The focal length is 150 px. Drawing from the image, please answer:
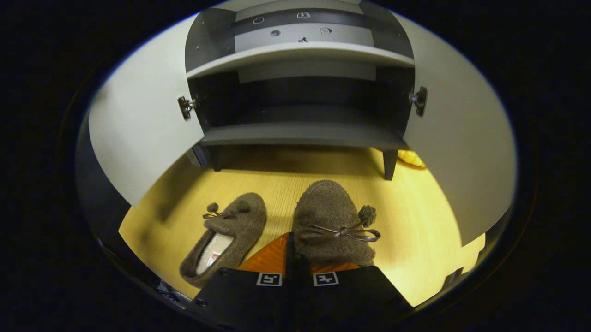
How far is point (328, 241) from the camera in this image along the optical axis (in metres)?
0.107

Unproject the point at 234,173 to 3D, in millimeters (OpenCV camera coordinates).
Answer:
(-172, 12, 377)

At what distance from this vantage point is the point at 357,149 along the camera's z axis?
1.395ft

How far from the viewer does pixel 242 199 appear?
0.233 m

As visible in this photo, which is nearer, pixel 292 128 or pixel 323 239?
pixel 323 239

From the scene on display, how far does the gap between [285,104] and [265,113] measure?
11.7 centimetres

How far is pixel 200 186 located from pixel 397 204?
0.493 meters

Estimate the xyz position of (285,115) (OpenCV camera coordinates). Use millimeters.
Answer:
(-31, -169, 374)

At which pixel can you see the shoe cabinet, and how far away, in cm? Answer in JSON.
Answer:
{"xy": [304, 134], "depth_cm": 26.9}

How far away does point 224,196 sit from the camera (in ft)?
1.020

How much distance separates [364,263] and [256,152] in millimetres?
440

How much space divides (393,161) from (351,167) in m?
0.113

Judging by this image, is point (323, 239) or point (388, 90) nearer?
point (323, 239)

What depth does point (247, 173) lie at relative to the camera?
14.67 inches

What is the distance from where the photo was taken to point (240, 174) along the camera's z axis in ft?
1.225

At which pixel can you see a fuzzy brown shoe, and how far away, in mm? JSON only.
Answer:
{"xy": [330, 216], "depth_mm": 135}

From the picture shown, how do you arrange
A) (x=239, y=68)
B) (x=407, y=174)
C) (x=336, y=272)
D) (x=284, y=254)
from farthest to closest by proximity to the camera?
(x=239, y=68), (x=407, y=174), (x=284, y=254), (x=336, y=272)

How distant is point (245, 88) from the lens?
1.569 feet

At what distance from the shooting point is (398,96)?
216 millimetres
